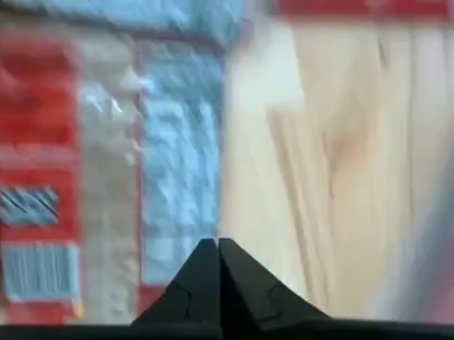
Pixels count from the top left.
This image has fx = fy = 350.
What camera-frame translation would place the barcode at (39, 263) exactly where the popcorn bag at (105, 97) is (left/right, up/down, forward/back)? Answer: right: 30 millimetres, up: 66 millimetres, back: 10 millimetres
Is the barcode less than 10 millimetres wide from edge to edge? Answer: no
